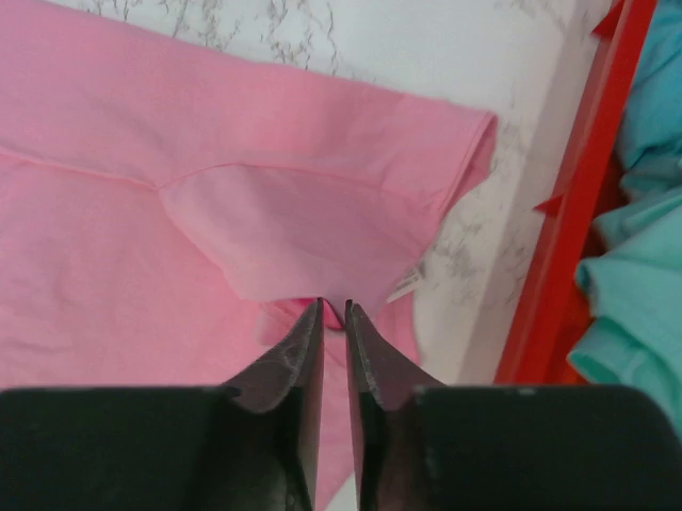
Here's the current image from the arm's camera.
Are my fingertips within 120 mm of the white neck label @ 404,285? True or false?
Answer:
False
